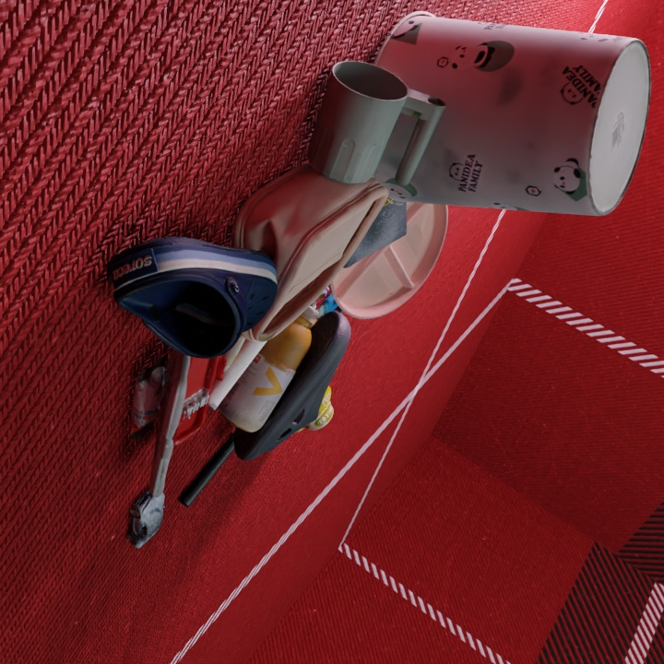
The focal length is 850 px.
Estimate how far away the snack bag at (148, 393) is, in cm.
91.5
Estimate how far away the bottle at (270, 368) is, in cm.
114.7
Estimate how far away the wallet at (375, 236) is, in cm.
115.2
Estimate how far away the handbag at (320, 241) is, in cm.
98.3
